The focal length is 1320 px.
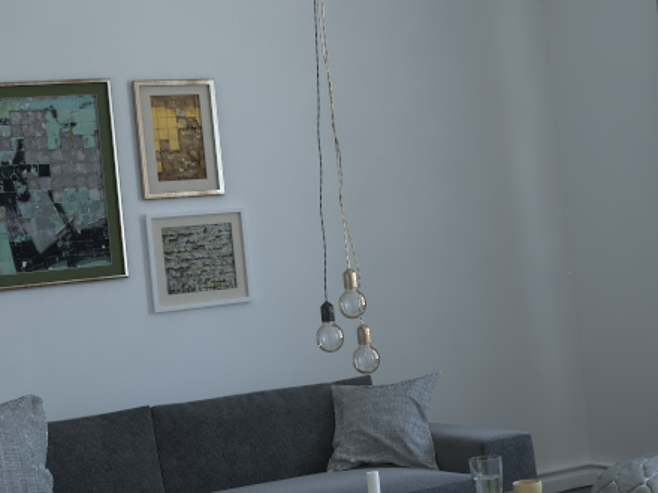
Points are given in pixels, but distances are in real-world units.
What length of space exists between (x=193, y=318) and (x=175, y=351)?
155 millimetres

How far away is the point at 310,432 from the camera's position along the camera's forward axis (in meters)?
5.28

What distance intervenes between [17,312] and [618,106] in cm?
276

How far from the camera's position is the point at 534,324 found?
20.6 ft

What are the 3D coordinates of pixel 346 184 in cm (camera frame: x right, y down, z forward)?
(8, -28, 591)

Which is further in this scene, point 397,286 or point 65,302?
point 397,286

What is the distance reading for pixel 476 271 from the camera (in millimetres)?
6167

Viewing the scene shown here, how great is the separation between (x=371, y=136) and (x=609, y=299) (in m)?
1.36

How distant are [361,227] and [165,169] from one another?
3.05 ft

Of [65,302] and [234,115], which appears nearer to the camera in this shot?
[65,302]

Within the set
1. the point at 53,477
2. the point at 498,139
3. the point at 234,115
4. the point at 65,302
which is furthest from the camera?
the point at 498,139

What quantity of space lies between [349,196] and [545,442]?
1.54 meters

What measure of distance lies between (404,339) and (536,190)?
1023 millimetres

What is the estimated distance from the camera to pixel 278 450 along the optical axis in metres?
5.21

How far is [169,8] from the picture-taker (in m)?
5.63

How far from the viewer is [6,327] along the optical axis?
207 inches

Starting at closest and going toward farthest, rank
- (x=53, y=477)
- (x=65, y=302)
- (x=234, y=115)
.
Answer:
(x=53, y=477) < (x=65, y=302) < (x=234, y=115)

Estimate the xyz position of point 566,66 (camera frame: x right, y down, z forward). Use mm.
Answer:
(1145, -873, 6278)

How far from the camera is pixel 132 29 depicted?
5.55 meters

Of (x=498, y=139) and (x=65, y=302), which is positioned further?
(x=498, y=139)

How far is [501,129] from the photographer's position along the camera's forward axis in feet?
20.6

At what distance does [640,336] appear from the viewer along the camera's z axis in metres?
5.93

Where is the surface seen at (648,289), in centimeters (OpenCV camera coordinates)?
(144, 19, 585)
